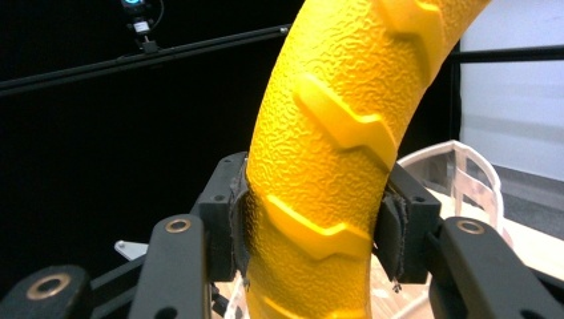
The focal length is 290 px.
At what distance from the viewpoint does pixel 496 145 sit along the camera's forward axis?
1.66 m

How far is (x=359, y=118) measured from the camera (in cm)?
6.8

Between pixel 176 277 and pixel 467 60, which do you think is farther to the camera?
pixel 467 60

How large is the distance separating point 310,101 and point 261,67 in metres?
1.24

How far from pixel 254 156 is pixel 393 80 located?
0.131 ft

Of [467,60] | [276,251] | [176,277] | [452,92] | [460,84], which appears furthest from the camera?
[460,84]

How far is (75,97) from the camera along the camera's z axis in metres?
0.93

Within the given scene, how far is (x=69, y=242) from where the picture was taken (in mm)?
1030

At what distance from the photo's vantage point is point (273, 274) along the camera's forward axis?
0.269 ft

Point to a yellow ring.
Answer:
[333,152]

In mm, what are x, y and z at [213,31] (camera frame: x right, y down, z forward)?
(-259, -488, 1098)

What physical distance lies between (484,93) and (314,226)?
1.92m

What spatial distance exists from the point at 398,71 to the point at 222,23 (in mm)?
1185

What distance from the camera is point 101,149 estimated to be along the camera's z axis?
1013mm

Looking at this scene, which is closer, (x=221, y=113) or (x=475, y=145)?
(x=221, y=113)

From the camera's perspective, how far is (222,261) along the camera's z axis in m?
0.08

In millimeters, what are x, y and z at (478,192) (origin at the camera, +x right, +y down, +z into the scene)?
(216, 36, 315)

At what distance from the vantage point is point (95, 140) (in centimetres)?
99.5
